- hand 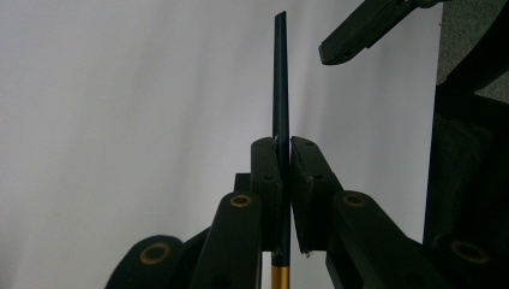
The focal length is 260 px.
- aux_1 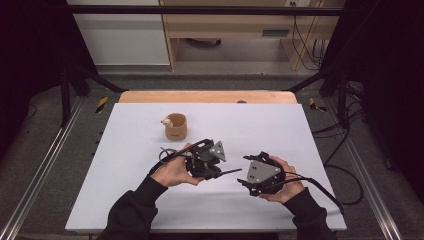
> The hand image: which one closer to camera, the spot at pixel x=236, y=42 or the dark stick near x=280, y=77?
dark stick near x=280, y=77
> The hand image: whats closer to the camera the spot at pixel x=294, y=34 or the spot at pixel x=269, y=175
spot at pixel x=269, y=175
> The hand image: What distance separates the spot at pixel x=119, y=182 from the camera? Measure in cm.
21.0
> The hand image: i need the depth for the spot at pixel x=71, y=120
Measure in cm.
22.2
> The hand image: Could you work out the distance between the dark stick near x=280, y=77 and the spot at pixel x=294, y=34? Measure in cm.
15.9
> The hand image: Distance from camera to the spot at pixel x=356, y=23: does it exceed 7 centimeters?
Yes.
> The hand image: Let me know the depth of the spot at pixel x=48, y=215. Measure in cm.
20.6
